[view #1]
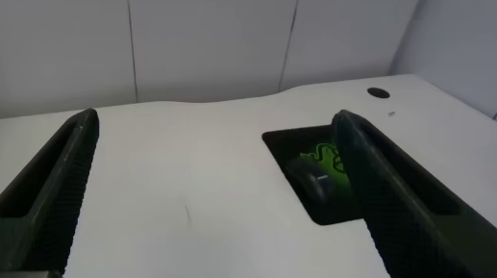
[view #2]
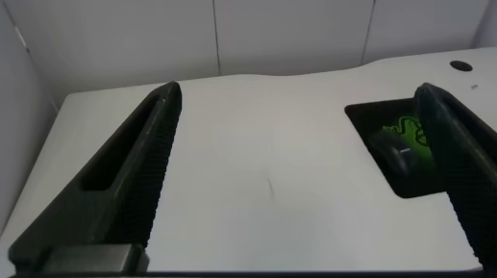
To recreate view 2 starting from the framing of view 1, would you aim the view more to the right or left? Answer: Left
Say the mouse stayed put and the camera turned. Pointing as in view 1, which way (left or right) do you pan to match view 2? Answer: Left
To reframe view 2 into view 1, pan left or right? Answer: Right
